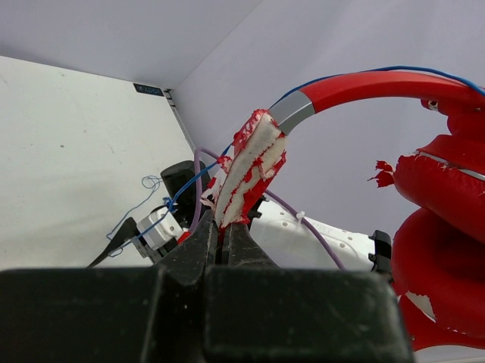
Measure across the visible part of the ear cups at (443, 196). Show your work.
Actual size ~ 2.2 cm
Opposite edges: (435, 212), (459, 169)
Size in pixels = sqrt((459 - 435)**2 + (212 - 169)**2) = 49 px
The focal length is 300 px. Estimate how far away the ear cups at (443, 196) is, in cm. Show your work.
Distance from the camera = focal length * actual size / size in pixels = 300 * 2.2 / 49 = 13.5 cm
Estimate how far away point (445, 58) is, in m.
0.623
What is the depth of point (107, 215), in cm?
61.2
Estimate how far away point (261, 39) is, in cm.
83.4
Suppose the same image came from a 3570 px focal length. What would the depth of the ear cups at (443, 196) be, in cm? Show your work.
Distance from the camera = focal length * actual size / size in pixels = 3570 * 2.2 / 49 = 160.3 cm
